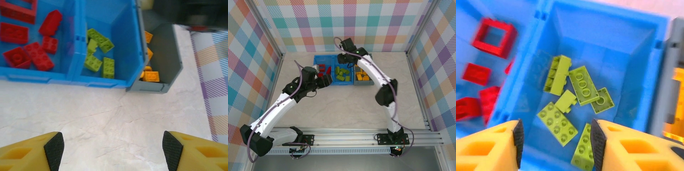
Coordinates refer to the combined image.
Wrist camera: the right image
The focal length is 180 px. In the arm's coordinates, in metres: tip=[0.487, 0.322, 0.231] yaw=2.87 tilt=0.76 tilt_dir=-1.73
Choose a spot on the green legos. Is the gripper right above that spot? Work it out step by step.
Green legos: at (583, 84)
Where the gripper would land: (569, 121)
Error right in the picture ≈ 0.024 m
Error up in the picture ≈ 0.056 m
Picture right, in the arm's axes = (cos(yaw), sin(yaw)) = (cos(2.87), sin(2.87)) = (-0.963, 0.268)
Picture up, in the arm's axes = (-sin(yaw), cos(yaw)) = (-0.268, -0.963)
Move = error right * picture right + error up * picture up = 0.024 * (-0.963, 0.268) + 0.056 * (-0.268, -0.963) = (-0.038, -0.047) m
New position = tip + move = (0.487, 0.322) + (-0.038, -0.047) = (0.449, 0.275) m
Length of the move = sqrt((-0.038)^2 + (-0.047)^2) = 0.060 m
Lined up (within 0.02 m)? 0.060 >= 0.02, so no
